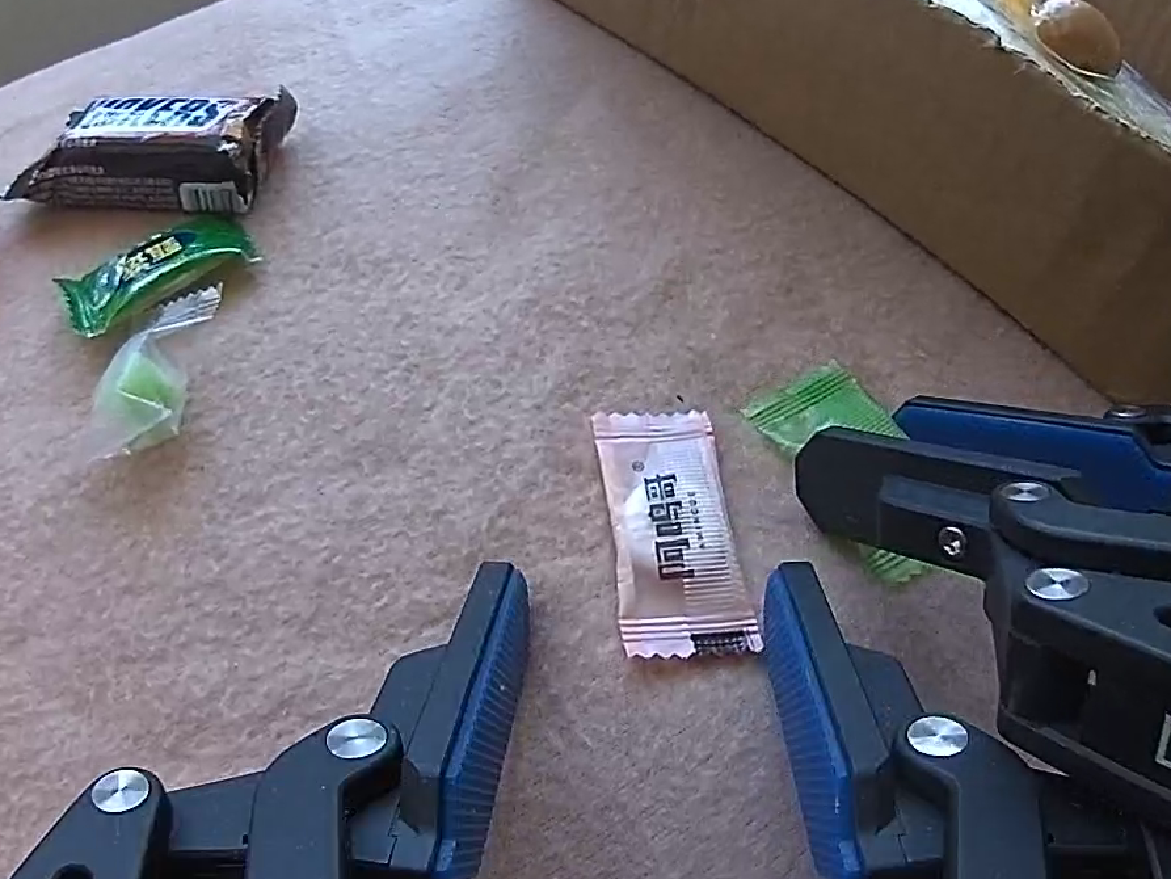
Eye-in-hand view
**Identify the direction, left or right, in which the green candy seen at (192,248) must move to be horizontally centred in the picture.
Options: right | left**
right

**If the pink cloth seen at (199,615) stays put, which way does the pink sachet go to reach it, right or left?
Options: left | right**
left

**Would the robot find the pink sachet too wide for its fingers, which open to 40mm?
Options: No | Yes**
No

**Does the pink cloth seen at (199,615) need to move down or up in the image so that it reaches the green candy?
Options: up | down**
up

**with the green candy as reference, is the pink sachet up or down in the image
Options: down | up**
down

